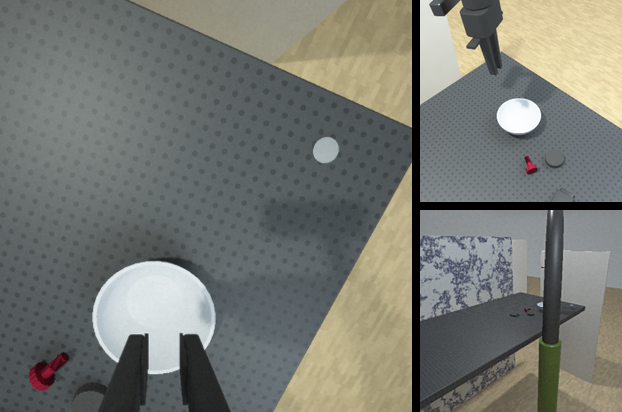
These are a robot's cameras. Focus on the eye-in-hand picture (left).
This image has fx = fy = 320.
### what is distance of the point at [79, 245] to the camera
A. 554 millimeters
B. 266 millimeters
B

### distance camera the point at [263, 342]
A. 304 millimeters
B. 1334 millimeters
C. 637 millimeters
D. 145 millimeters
A

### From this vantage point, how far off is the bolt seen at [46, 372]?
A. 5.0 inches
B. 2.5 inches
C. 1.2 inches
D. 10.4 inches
D

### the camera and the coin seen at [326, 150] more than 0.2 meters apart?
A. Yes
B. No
A

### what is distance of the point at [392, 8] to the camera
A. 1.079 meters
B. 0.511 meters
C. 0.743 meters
A

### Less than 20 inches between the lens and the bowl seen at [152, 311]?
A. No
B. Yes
B

